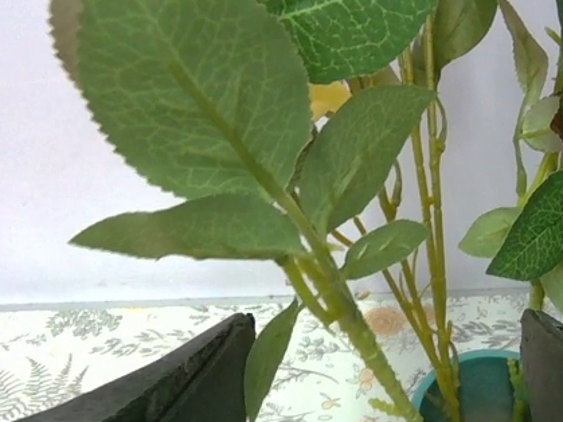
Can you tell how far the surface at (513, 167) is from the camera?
47.6 cm
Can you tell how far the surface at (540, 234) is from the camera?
16.4 cm
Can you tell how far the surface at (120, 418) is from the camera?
8.4 cm
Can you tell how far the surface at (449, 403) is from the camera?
21.6 cm
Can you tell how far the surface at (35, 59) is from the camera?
50.3 cm
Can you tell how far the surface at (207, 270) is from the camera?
60.9 cm
